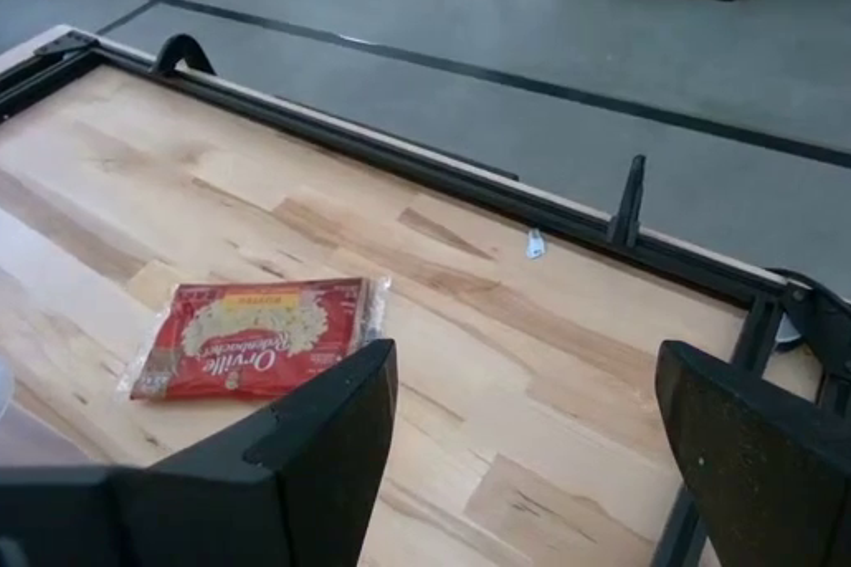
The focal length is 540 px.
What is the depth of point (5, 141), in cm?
66.4
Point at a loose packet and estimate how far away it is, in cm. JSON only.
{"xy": [260, 339], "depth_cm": 41.3}
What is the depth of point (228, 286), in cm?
45.7
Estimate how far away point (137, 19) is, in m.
2.96
